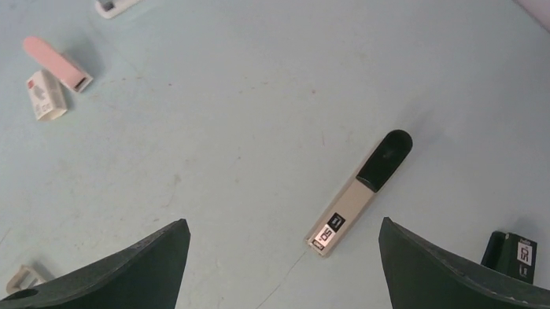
Q1. What's the grasp width for the small white box at x=44, y=86?
A1. 36 millimetres

Q2. In the real world, how long is the small white box at x=44, y=86?
A2. 59 millimetres

